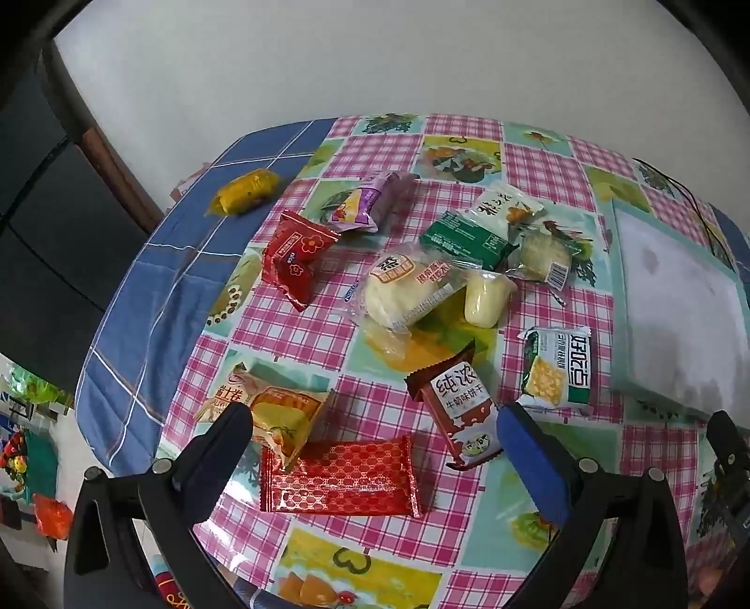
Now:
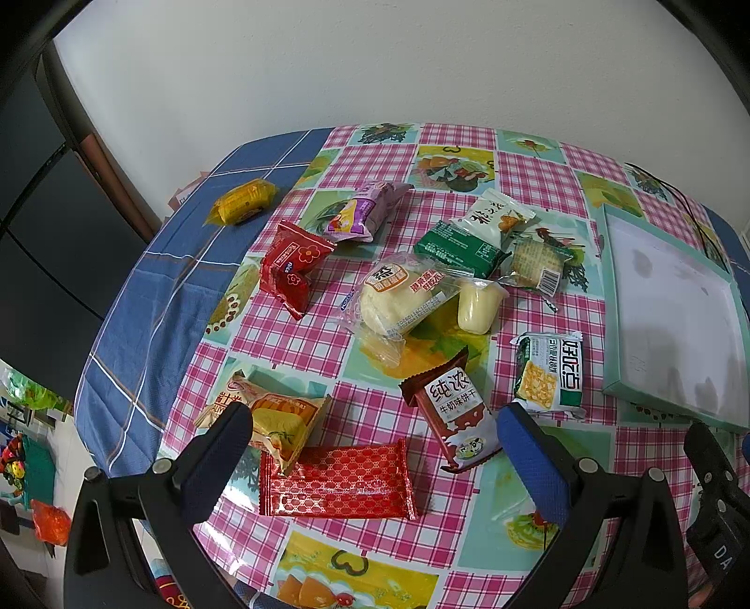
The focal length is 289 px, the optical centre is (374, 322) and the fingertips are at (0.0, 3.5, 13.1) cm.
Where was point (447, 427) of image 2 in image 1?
[453, 423]
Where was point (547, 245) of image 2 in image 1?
[555, 238]
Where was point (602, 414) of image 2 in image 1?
[609, 411]
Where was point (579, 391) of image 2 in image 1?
[587, 388]
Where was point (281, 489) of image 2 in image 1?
[283, 485]
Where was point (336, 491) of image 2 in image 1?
[338, 487]
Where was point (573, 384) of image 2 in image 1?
[582, 381]
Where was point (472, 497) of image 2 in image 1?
[477, 495]
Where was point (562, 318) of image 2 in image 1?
[570, 313]
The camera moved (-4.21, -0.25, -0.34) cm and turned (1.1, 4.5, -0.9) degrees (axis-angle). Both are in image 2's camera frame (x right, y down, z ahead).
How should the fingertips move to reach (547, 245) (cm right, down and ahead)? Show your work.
Same point in image 1: (555, 238)
Lens distortion: too large to triangulate
Depth by eye ≈ 23.7 cm
Right of the camera ≈ 16.9 cm
Down from the camera ≈ -7.4 cm
From the fingertips = (right, down, depth) - fingertips = (16.9, -7.4, 23.7) - (0.0, 3.5, 13.1) = (16.9, -10.9, 10.6) cm
Between the fingers? no
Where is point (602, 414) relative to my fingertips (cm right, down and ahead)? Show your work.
Same point in image 1: (609, 411)
Lens distortion: too large to triangulate
Depth by eye ≈ 17.5 cm
Right of the camera ≈ 19.0 cm
Down from the camera ≈ 7.7 cm
From the fingertips = (right, down, depth) - fingertips = (19.0, 7.7, 17.5) - (0.0, 3.5, 13.1) = (19.0, 4.2, 4.4) cm
Between the fingers? no
